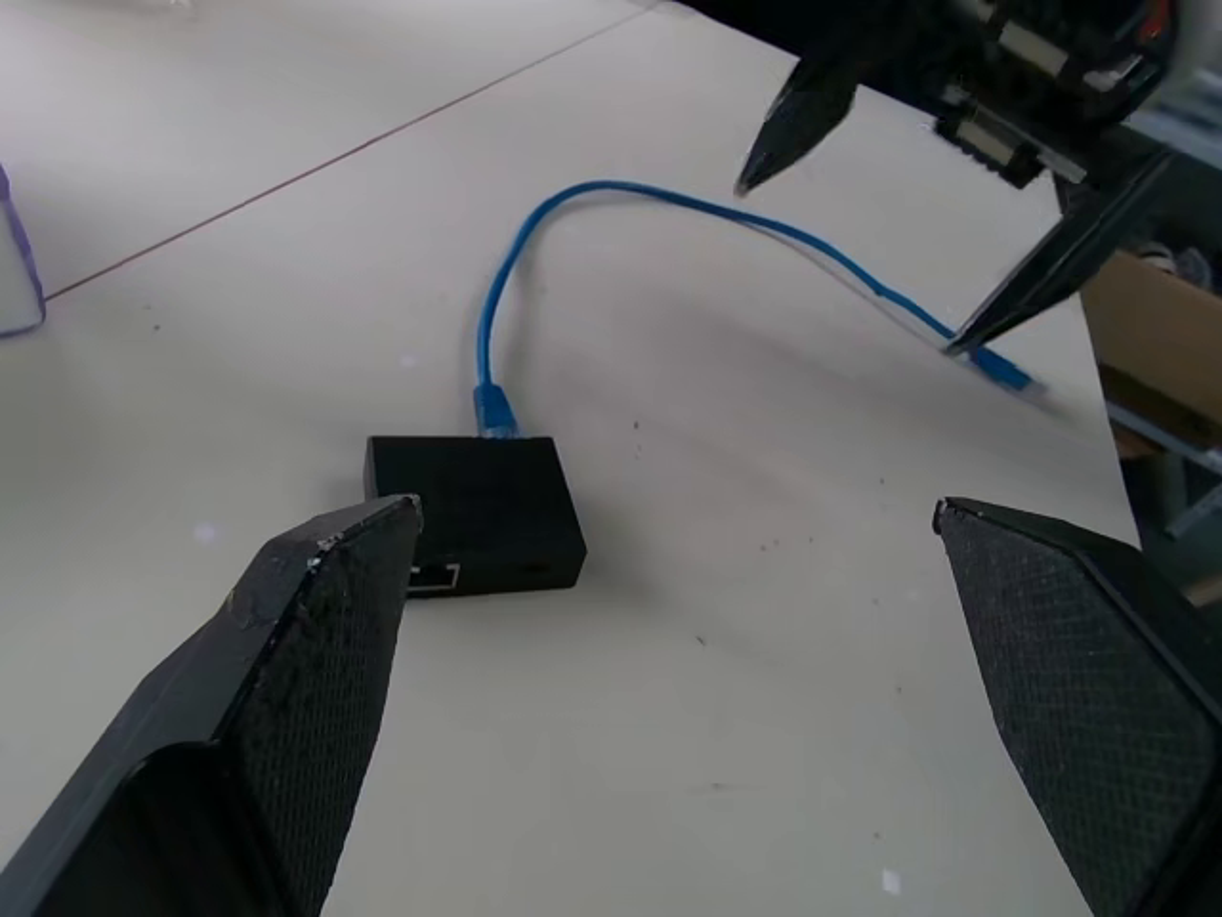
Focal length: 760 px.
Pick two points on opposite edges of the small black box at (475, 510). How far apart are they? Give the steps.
Actual size ~ 4.5 cm
Edges: (475, 438), (475, 593)
Size in the image = 593 - 438 = 155 px
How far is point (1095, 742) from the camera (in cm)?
6.9
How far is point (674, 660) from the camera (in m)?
0.207
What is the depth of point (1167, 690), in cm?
6.0
